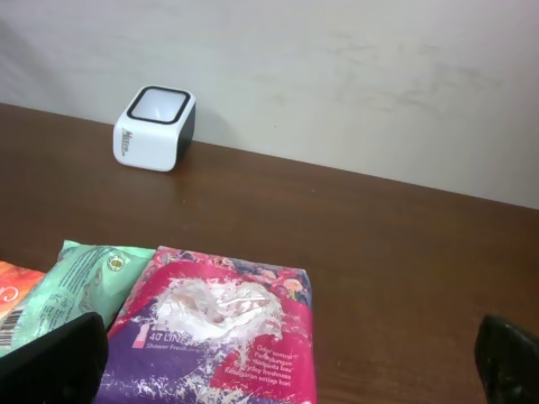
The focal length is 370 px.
Find the left/right offset of the mint-green packet located at x=85, y=285 relative to the tips of the gripper. Answer: Left by 0.149 m.
Tell me how far the end effector's fingertips are from the barcode located at x=6, y=327. Answer: 0.233 m.
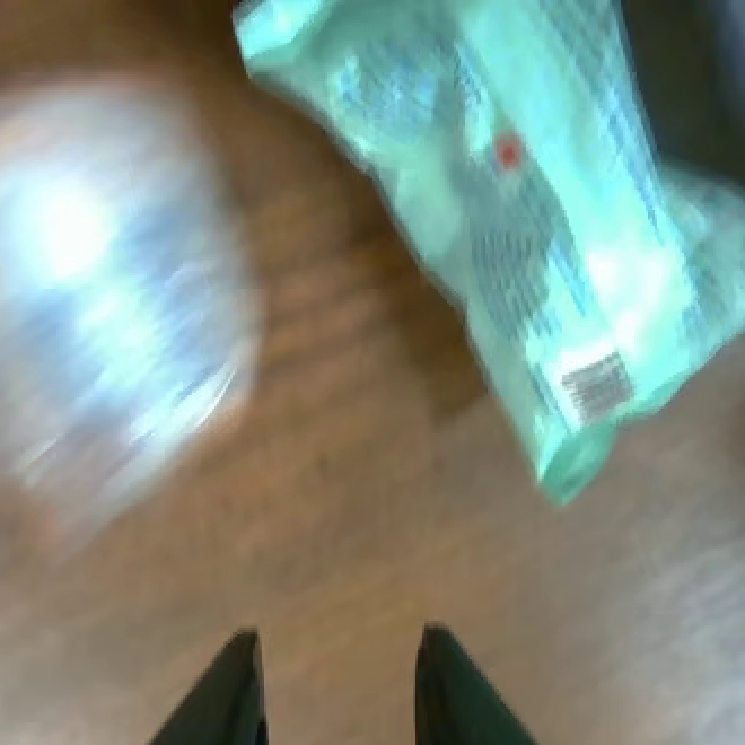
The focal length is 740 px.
Find the left/right offset of the teal packet located at x=608, y=263 relative to the tips of the gripper. Answer: Right by 0.049 m.
